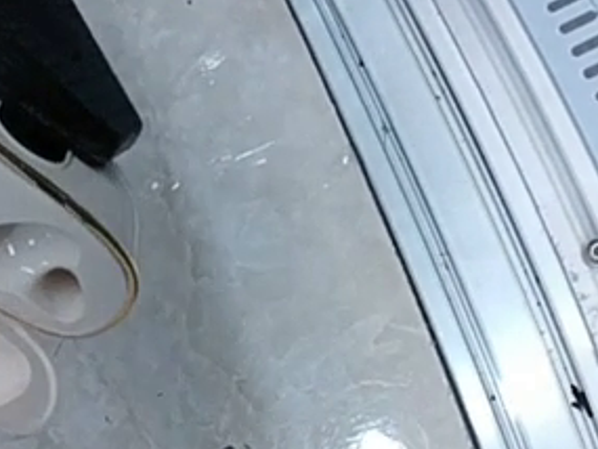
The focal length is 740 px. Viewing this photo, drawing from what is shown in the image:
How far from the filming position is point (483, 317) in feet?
0.97

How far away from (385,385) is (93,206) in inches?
8.88

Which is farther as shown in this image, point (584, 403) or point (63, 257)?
point (584, 403)

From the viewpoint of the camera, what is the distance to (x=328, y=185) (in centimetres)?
32.1

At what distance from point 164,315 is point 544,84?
19.8 cm

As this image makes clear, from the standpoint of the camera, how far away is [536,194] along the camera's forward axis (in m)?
0.29

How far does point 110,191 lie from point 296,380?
224 millimetres

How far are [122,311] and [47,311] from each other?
1.1 centimetres

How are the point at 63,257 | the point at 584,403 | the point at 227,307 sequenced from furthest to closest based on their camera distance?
1. the point at 227,307
2. the point at 584,403
3. the point at 63,257

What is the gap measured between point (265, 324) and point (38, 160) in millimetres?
235

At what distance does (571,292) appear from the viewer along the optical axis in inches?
11.19

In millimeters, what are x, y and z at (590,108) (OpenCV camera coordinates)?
(120, -46, 287)

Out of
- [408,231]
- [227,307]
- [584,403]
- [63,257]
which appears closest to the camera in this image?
[63,257]

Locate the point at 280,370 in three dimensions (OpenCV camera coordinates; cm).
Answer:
(-0.8, 6.4, 32.1)

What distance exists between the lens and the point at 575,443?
278 mm

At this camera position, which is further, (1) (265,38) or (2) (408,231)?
(1) (265,38)

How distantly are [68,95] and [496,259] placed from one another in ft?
0.73

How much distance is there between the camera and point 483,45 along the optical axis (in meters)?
0.30

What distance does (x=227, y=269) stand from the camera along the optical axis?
33.3cm

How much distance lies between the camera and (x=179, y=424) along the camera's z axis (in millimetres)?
334

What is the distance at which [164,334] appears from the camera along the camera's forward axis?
1.115ft

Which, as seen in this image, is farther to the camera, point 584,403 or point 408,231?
point 408,231

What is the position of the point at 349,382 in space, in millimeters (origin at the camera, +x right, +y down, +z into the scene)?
(22, 67, 311)
